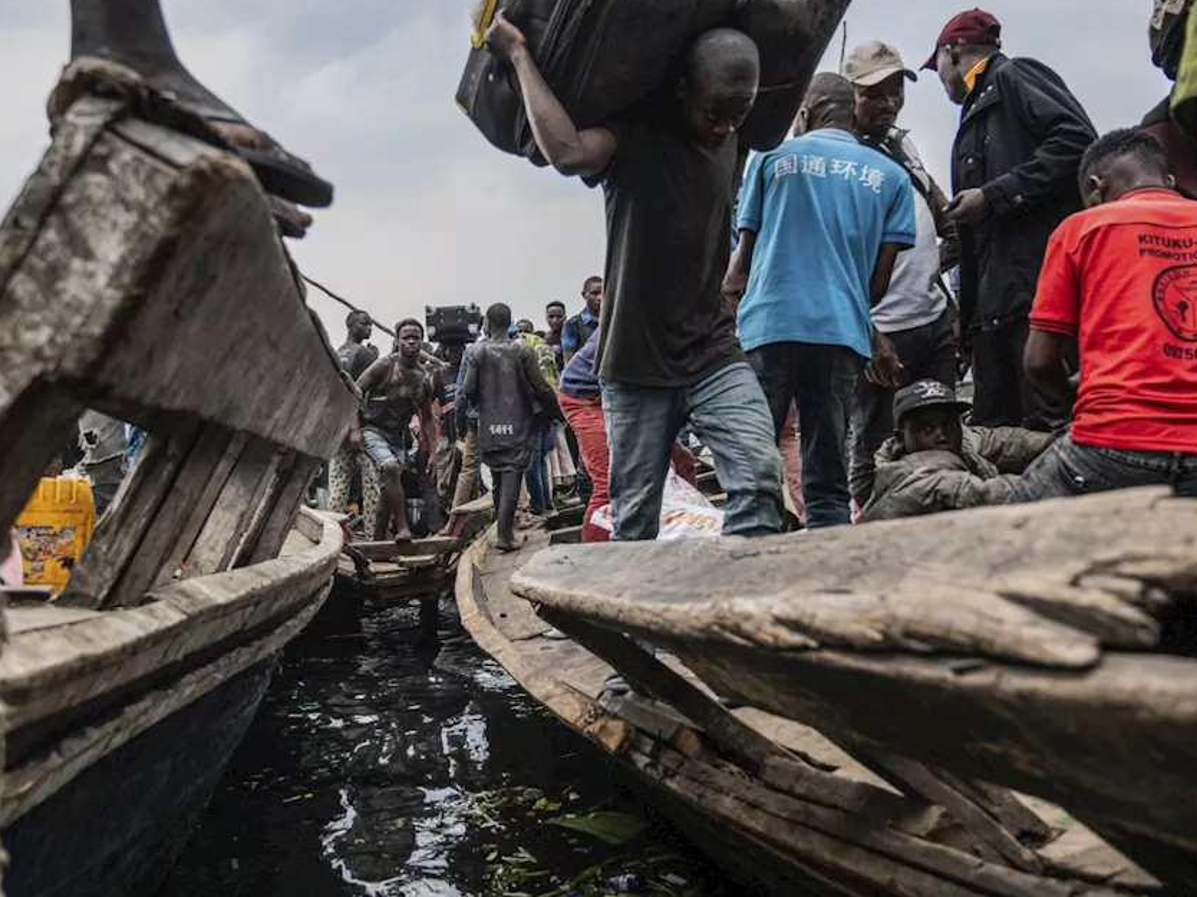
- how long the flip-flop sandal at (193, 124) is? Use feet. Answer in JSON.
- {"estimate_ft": 0.9}
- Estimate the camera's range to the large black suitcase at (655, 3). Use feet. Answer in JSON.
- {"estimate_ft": 9.2}
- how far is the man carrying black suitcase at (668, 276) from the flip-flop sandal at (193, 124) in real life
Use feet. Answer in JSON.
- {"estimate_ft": 6.5}
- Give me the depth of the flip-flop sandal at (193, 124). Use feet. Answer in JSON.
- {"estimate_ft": 4.1}
